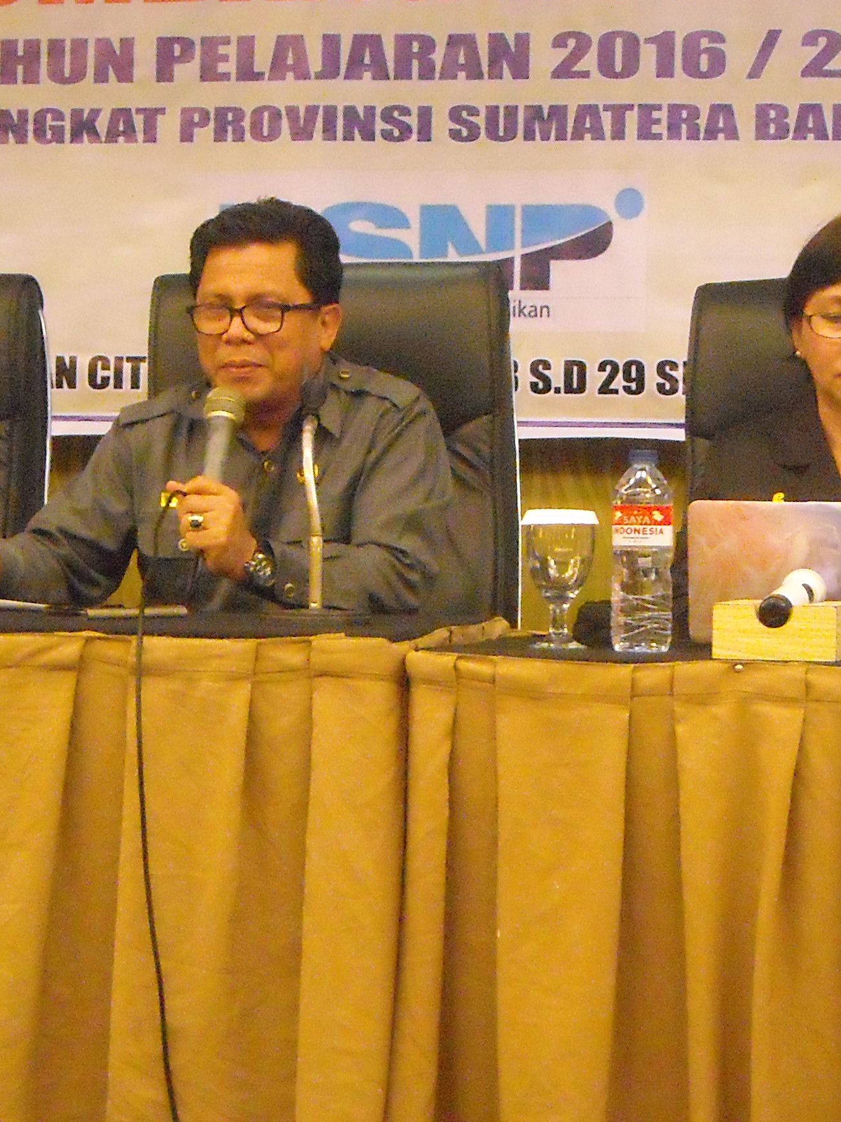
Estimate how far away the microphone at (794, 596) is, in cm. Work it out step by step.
Opposite edges: (757, 618), (821, 576)
True span across the view ≈ 8.3 cm
Span in pixels = √((821 - 757)² + (618 - 576)²) = 77 px
Focal length ≈ 3530 px
Distance from the camera = focal length · true span / span in pixels = 3530 · 8.3 / 77 = 380.5 cm
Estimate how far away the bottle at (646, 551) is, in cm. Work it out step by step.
Opposite edges: (642, 448), (642, 652)
True span across the view ≈ 22.6 cm
Span in pixels = 652 - 448 = 204 px
Distance from the camera = focal length · true span / span in pixels = 3530 · 22.6 / 204 = 391.1 cm
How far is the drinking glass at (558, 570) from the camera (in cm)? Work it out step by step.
Opposite edges: (557, 509), (557, 649)
True span across the view ≈ 15.9 cm
Span in pixels = 649 - 509 = 140 px
Distance from the camera = focal length · true span / span in pixels = 3530 · 15.9 / 140 = 400.9 cm
